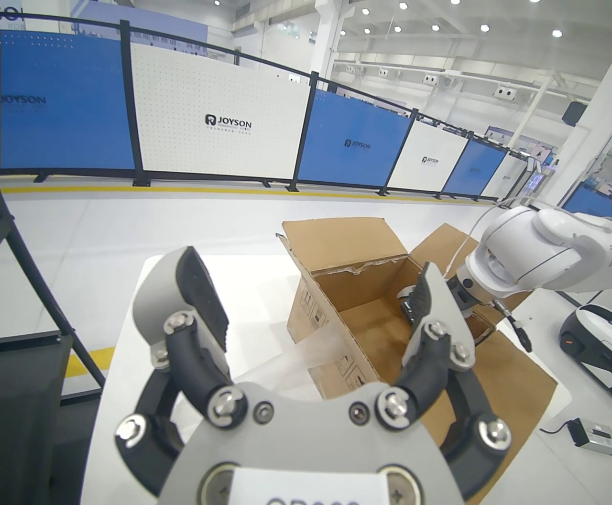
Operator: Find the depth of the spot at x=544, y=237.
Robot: 0.27 m
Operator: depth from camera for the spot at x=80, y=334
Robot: 0.92 m
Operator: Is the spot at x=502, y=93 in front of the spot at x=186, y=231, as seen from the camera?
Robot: no
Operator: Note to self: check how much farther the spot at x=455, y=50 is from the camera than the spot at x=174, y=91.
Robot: 3.04 m
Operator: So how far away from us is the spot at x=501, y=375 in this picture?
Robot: 0.33 m
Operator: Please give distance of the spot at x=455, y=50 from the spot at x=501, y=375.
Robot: 7.15 m
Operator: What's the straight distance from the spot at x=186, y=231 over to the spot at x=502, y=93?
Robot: 7.15 m
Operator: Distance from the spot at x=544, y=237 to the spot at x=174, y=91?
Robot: 2.37 m
